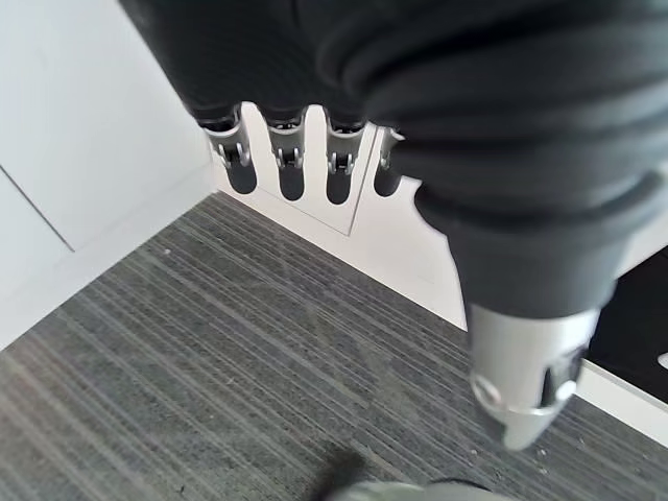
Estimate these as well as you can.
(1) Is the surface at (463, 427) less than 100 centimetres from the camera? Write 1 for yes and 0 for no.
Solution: 1
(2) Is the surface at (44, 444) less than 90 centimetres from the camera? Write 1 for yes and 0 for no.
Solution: 1
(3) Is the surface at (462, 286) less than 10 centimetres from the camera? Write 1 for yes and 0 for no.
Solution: 1
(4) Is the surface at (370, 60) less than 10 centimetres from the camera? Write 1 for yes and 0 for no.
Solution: 1
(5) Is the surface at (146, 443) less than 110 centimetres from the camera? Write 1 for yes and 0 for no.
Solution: 1
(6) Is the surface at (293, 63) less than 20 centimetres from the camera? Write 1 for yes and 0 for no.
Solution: 1
